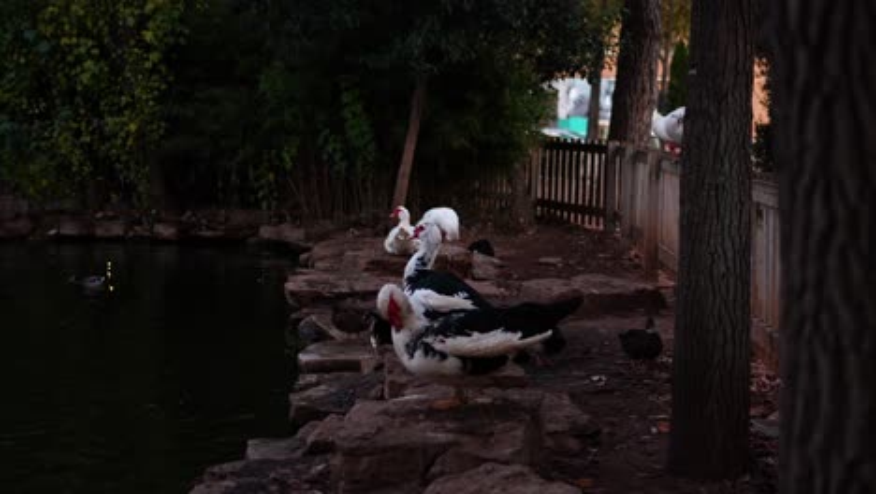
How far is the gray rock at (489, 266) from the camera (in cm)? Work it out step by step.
Opposite edges: (472, 264), (502, 264)
Physical span ≈ 27.9 cm
Apparent span = 502 - 472 = 30 px
Focal length ≈ 1330 px
Distance from the camera = focal length × physical span / apparent span = 1330 × 27.9 / 30 = 1236.9 cm
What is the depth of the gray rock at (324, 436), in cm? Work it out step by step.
Opposite edges: (332, 414), (315, 454)
Physical span ≈ 21.5 cm
Apparent span = √((332 - 315)² + (454 - 414)²) = 43 px
Distance from the camera = focal length × physical span / apparent span = 1330 × 21.5 / 43 = 665.0 cm
